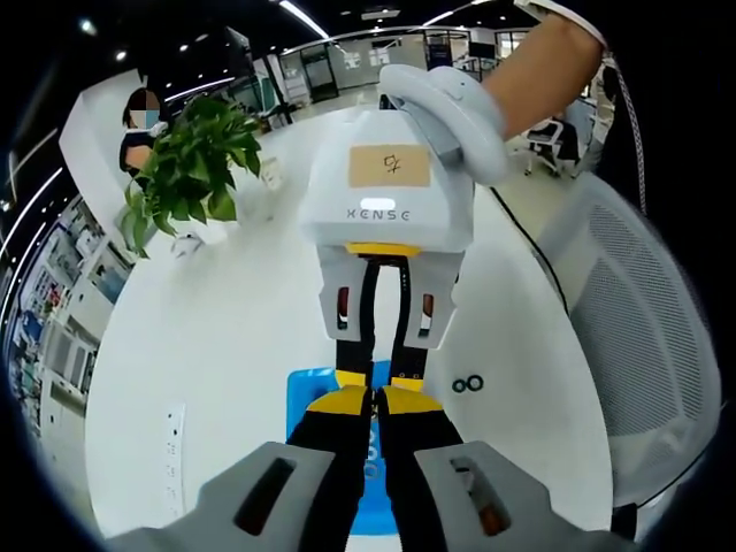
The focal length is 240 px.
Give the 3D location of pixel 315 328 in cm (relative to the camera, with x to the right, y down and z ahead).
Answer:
(-7.7, 6.9, 31.4)

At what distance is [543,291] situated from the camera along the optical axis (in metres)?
0.278

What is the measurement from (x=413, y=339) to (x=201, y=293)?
45.6 cm

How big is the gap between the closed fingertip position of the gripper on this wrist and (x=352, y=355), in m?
0.038

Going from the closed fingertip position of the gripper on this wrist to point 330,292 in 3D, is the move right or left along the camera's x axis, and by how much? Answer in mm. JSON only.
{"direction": "left", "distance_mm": 29}

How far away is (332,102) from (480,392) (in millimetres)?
5579

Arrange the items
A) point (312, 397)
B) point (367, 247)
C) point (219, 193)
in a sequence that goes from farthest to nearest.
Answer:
point (219, 193) → point (312, 397) → point (367, 247)

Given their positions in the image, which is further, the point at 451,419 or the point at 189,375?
the point at 189,375

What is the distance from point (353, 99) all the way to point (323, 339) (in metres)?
5.256

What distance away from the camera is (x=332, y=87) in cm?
423.7

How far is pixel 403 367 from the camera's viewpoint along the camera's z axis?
0.144 meters

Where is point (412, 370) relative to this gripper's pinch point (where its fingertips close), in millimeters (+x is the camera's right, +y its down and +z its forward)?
(21, 1, 27)

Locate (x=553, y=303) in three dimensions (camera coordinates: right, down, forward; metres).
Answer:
(0.247, 0.036, 0.263)

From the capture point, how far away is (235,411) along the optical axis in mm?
247

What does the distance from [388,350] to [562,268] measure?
291 millimetres

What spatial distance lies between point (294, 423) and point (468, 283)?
0.272m

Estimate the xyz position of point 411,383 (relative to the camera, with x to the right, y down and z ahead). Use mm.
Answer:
(24, 68, 143)

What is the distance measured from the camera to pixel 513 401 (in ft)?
0.668

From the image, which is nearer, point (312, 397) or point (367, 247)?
point (367, 247)

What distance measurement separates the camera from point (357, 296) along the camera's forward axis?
14.5cm

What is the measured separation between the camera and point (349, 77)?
4.069 metres

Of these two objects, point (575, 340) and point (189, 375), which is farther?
point (189, 375)

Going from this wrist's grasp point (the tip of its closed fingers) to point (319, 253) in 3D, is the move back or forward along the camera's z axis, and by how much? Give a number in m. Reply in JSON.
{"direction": "forward", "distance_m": 0.027}

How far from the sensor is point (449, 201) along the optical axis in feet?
0.229

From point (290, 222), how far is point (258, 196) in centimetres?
23.7

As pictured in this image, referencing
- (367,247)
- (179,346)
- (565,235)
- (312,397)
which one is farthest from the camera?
(179,346)

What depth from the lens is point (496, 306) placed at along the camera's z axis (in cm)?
28.2
